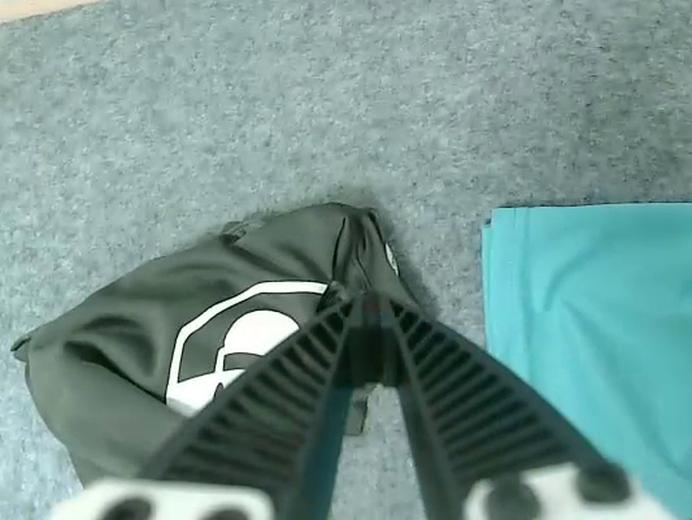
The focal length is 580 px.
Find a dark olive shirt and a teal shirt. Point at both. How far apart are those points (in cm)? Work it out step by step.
Dark olive shirt: pixel (156, 338), depth: about 27.7 cm
Teal shirt: pixel (651, 338), depth: about 28.5 cm
Gap in the image plane: about 23.6 cm
Depth gap = 28.5 - 27.7 = 0.8 cm
Straight-line distance = sqrt(gap in the image plane^2 + depth gap^2) = sqrt(23.6^2 + 0.8^2) = 23.6 cm
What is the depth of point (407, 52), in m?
0.345
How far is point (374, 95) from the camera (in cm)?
34.3
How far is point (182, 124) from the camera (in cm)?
36.3
